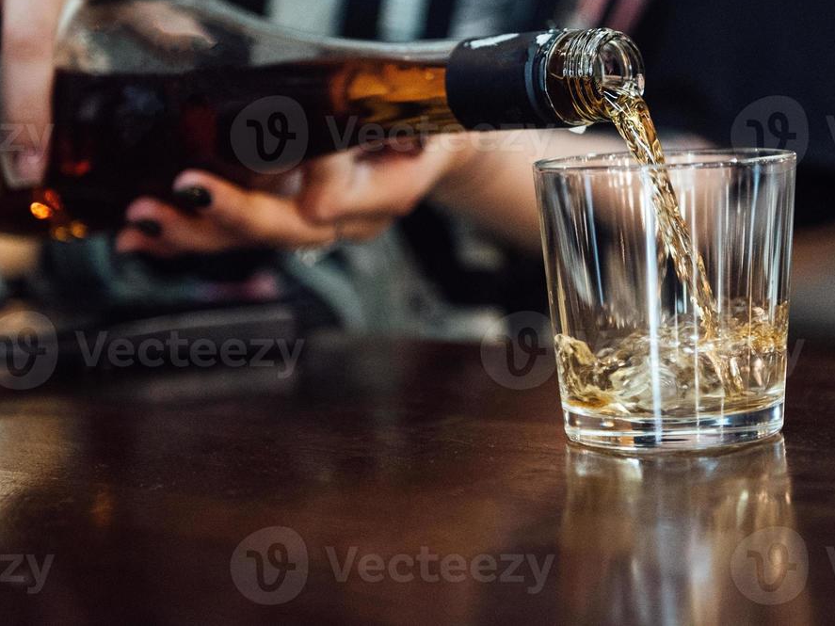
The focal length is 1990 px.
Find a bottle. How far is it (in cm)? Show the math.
Pixel: (271, 99)
Opposite edges: (1, 149), (636, 60)
Apparent size = sqrt((636 - 1)^2 + (149 - 60)^2) = 641 px
True size: about 24.2 cm
Distance from the camera = focal length * true size / apparent size = 1990 * 24.2 / 641 = 75.1 cm
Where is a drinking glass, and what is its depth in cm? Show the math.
Pixel: (660, 304)
Opposite edges: (671, 155), (674, 448)
Apparent size = sqrt((674 - 671)^2 + (448 - 155)^2) = 293 px
True size: about 8.8 cm
Distance from the camera = focal length * true size / apparent size = 1990 * 8.8 / 293 = 59.8 cm
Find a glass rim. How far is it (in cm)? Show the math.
Pixel: (669, 159)
Opposite edges: (534, 165), (794, 153)
Apparent size = sqrt((794 - 534)^2 + (165 - 153)^2) = 260 px
True size: about 8.0 cm
Distance from the camera = focal length * true size / apparent size = 1990 * 8.0 / 260 = 61.2 cm
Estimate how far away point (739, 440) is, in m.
0.592
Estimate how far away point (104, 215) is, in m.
0.784
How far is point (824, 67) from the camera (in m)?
1.039
